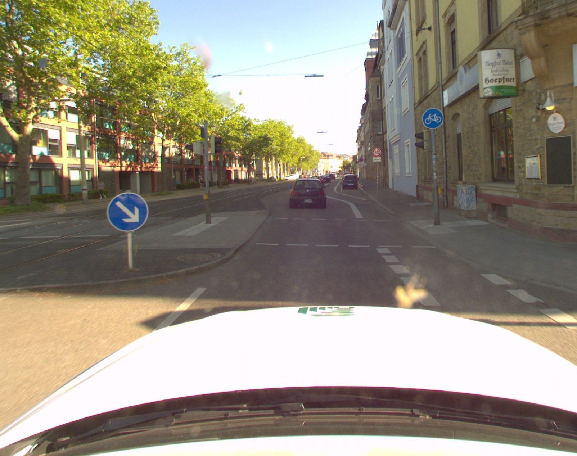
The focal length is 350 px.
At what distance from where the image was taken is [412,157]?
19607 mm

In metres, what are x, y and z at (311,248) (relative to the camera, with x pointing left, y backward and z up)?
(-0.51, -7.50, -0.42)

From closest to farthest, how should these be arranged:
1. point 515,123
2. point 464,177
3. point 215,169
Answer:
1. point 515,123
2. point 464,177
3. point 215,169

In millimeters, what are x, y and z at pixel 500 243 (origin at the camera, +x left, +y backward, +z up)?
(-4457, -7032, -323)

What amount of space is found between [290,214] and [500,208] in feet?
24.1

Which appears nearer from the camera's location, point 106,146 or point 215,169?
point 106,146

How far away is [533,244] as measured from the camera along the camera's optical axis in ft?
21.6

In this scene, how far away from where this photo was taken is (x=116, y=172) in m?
38.9

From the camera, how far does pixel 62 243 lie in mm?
9003

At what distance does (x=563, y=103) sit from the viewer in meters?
6.15

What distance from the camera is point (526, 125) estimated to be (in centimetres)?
722

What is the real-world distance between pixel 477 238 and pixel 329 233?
3.62 metres

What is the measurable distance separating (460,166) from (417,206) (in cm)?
301

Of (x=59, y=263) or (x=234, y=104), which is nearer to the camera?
(x=59, y=263)

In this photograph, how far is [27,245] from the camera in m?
9.10

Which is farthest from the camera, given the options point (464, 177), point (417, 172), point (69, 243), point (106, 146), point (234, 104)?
point (234, 104)

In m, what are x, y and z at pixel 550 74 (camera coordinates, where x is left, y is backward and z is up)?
(-5.22, -6.11, 2.97)

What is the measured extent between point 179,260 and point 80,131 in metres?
27.1

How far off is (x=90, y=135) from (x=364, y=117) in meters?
45.9

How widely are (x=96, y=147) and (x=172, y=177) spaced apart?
14760mm

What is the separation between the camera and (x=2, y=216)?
831 inches

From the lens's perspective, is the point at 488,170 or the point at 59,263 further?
the point at 488,170

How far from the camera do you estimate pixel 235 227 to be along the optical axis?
34.8 ft
